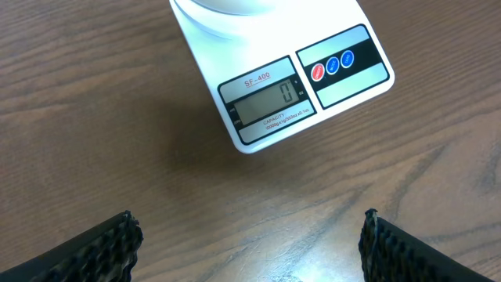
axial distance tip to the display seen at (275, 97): 136 mm
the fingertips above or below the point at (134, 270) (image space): above
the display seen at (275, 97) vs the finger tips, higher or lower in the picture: higher
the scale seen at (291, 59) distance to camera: 216 mm
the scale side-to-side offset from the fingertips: right 33 mm
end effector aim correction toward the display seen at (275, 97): right 20 mm and up 11 mm
